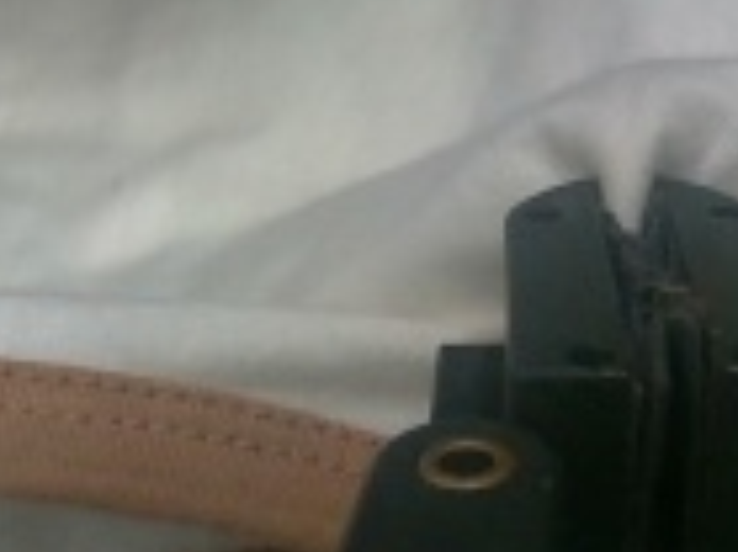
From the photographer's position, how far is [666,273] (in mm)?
95

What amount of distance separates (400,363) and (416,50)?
0.086m

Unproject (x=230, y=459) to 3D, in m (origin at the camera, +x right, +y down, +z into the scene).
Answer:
(-0.011, 0.015, 0.101)

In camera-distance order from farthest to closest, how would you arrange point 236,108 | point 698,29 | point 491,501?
point 236,108 → point 698,29 → point 491,501

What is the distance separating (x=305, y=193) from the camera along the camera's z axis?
0.572 ft

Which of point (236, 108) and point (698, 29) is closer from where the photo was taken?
point (698, 29)

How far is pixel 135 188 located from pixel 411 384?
3.42 inches

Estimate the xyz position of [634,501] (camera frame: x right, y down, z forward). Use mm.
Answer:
(19, 16, 81)

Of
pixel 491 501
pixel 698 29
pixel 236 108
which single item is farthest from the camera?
pixel 236 108

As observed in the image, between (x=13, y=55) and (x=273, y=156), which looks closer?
(x=273, y=156)

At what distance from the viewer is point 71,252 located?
0.179 metres

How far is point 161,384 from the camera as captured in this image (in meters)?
0.101

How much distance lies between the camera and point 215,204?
178mm

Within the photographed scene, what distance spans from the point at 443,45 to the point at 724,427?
116mm

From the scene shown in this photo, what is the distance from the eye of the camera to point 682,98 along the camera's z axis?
11.9 cm

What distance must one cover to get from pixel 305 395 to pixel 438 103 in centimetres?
8.1

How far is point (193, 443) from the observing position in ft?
0.330

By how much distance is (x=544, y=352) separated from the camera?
3.21 inches

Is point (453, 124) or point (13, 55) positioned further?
point (13, 55)

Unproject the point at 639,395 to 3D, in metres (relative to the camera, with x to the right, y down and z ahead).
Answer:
(0.019, 0.009, 0.081)

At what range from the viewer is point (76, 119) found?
0.191m

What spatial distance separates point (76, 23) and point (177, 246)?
0.050m
